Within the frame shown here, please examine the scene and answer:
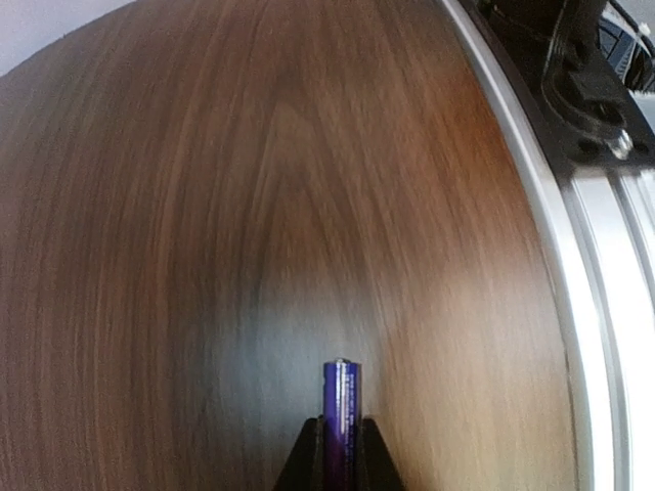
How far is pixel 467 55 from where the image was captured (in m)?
0.145

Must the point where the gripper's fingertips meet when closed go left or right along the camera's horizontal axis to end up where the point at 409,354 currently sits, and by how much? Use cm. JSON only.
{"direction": "right", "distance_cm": 2.2}

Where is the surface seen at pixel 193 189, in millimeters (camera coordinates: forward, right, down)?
(132, -59, -27)

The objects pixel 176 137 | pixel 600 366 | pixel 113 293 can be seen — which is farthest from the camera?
pixel 176 137

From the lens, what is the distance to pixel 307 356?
0.107m

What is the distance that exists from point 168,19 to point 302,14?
108mm

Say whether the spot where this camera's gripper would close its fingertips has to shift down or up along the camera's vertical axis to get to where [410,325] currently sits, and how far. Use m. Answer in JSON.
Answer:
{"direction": "up", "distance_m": 0.031}

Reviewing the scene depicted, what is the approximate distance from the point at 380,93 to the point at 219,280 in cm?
10.3

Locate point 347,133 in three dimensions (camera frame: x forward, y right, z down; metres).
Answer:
(0.134, 0.005, -0.050)

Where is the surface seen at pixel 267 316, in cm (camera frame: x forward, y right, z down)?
(11.2, -2.3, 2.0)

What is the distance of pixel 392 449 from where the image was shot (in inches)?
3.72

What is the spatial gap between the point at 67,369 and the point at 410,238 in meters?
0.151

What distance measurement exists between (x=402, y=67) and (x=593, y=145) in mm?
93

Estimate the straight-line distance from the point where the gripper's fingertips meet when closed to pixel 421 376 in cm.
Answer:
3.1

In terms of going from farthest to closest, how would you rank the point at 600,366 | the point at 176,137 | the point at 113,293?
the point at 176,137, the point at 113,293, the point at 600,366

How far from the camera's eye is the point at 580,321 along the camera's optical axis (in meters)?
0.100

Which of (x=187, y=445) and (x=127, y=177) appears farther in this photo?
(x=127, y=177)

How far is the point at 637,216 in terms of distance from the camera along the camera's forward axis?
10.9 cm

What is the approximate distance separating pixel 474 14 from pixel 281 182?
0.145 metres

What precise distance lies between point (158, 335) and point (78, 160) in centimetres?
11.9

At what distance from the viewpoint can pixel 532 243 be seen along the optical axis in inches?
4.40

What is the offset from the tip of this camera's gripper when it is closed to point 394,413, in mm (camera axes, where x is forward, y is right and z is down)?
(5, 17, -4)

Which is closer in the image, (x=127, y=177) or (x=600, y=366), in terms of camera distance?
(x=600, y=366)

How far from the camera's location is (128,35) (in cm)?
19.1

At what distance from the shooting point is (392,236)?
11.7cm

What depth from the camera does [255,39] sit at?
16.4 centimetres
